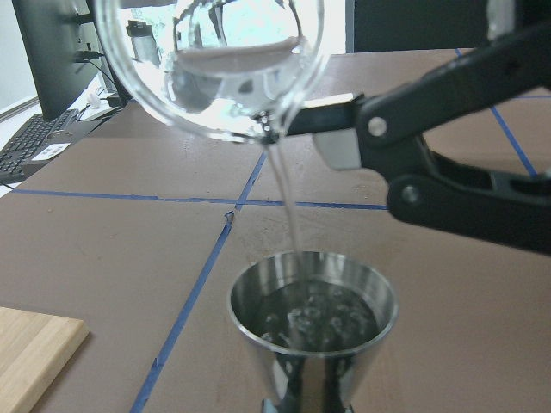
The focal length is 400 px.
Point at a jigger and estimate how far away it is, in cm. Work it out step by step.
Location: (312, 382)
Edges: (242, 332), (387, 332)
Apparent size = 387 - 242 = 145 px
True size ≈ 6.9 cm
Depth = focal length · true size / apparent size = 400 · 6.9 / 145 = 19.0 cm
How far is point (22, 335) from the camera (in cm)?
37.6
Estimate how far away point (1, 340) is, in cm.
37.3
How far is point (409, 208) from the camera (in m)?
0.11
